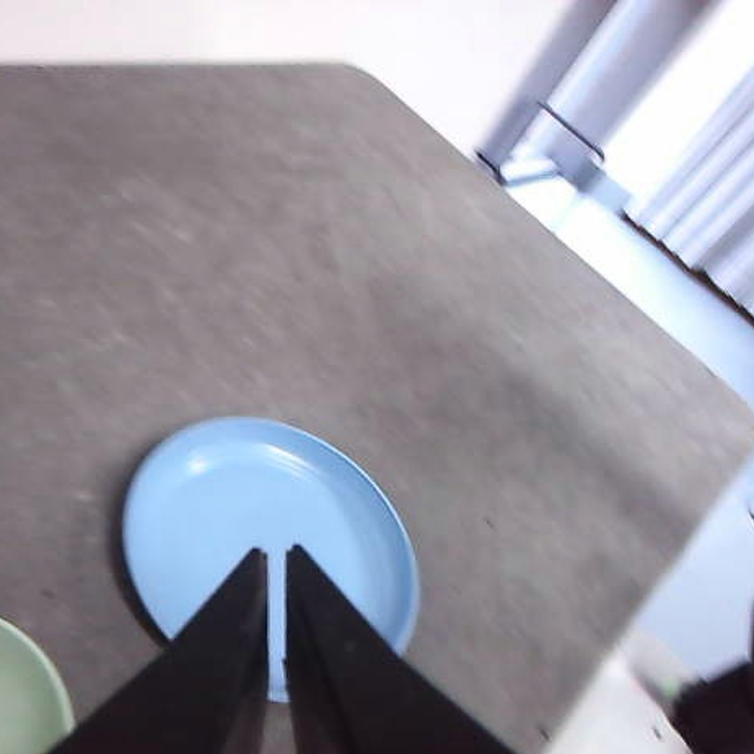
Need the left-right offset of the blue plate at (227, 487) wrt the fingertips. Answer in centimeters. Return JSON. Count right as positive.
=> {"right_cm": -3.6}
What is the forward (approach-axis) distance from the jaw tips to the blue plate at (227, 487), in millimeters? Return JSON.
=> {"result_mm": 355}
